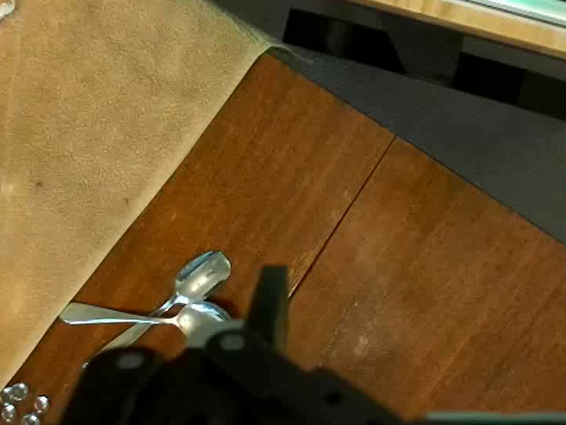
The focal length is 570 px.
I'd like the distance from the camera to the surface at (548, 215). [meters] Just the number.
1.175
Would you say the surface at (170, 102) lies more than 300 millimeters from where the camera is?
Yes
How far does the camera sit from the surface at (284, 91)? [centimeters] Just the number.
54.0
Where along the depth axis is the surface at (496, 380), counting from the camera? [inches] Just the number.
20.4
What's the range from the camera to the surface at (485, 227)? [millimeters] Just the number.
507
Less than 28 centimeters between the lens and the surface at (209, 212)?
No
